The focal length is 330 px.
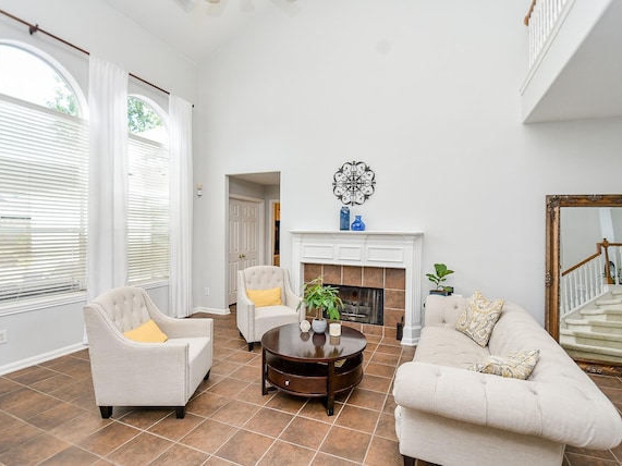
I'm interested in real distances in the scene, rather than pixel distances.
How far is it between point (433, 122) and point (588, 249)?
7.31ft

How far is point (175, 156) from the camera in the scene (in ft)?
16.3

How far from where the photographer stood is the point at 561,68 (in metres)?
2.54

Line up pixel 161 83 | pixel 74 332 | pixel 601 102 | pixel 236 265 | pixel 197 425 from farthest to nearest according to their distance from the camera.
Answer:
pixel 236 265
pixel 161 83
pixel 74 332
pixel 601 102
pixel 197 425

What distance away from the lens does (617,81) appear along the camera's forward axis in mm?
2681

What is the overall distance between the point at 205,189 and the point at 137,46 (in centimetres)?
216

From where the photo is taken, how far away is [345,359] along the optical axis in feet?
8.79

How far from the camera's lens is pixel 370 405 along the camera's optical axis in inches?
102

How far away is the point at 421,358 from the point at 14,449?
107 inches

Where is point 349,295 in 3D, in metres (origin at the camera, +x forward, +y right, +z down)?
(4.64, 0.53, 0.87)

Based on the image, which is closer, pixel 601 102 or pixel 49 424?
pixel 49 424

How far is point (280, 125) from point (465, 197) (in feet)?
9.23

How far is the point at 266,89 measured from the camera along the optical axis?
202 inches

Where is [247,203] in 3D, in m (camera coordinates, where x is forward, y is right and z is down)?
(6.39, -1.20, -0.57)

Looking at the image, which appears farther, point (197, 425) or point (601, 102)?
point (601, 102)

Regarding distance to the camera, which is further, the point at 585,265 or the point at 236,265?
the point at 236,265

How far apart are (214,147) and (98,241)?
2396 millimetres

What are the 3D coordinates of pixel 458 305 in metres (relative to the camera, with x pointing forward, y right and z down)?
(3.38, 1.51, 0.74)

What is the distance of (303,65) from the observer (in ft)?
16.1

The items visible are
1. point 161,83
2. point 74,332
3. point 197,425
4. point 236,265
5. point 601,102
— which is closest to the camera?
point 197,425

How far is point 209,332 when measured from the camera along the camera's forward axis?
3.00 m

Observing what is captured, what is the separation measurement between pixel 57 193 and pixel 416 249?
4.12 m

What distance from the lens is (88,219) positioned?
149 inches
